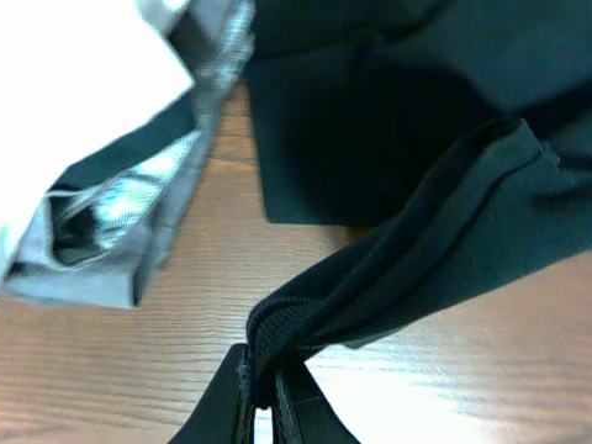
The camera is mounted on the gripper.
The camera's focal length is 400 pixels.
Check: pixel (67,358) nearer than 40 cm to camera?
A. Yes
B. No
A.
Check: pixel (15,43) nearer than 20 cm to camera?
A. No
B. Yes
B.
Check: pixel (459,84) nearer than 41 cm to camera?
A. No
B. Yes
B.
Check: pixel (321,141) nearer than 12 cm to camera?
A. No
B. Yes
A.
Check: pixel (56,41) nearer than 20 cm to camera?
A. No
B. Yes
B.
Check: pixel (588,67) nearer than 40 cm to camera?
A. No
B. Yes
B.
